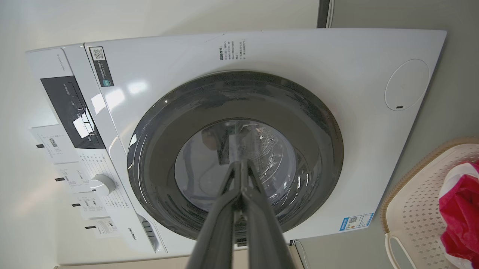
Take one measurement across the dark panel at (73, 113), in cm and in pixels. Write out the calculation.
Actual size ~ 15.4 cm
Edges: (57, 77), (89, 148)
Size in pixels = sqrt((89 - 57)**2 + (148 - 77)**2) = 78 px
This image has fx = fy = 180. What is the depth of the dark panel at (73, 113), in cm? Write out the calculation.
Depth = focal length * actual size / size in pixels = 180 * 15.4 / 78 = 35.5 cm
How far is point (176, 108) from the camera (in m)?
0.329
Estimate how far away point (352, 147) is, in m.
0.460
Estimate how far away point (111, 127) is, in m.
0.379
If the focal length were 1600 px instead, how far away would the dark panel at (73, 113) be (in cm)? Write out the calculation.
Depth = focal length * actual size / size in pixels = 1600 * 15.4 / 78 = 315.9 cm
